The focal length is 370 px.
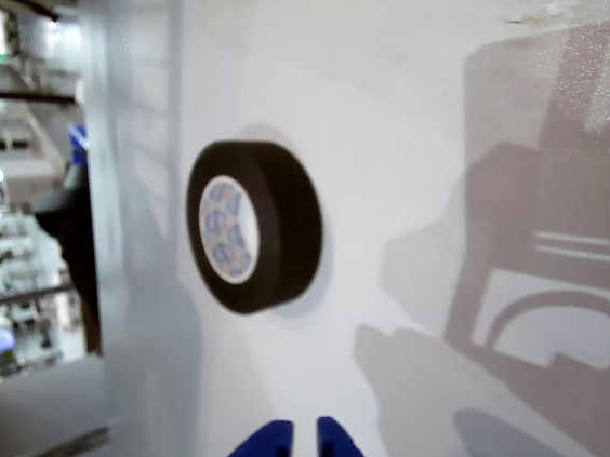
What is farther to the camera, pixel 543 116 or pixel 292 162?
pixel 292 162

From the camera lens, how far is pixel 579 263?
0.075m

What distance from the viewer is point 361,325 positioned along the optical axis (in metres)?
0.125

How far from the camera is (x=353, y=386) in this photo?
0.133 m

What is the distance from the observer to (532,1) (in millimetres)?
74

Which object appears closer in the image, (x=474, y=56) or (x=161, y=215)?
(x=474, y=56)

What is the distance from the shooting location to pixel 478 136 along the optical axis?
0.284 ft

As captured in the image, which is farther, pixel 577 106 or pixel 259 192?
pixel 259 192

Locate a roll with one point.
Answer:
[253,228]

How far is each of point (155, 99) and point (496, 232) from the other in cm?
21.8

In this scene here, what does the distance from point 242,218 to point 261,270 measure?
0.141ft

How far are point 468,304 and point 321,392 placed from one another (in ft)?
0.256

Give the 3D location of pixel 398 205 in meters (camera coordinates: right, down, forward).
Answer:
(0.026, -0.006, 0.106)

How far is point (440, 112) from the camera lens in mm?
92

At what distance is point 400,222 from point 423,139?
0.076 ft

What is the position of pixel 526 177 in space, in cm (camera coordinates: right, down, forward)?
(4.7, -1.1, 8.0)

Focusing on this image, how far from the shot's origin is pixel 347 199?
120mm

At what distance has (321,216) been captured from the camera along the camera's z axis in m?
0.131
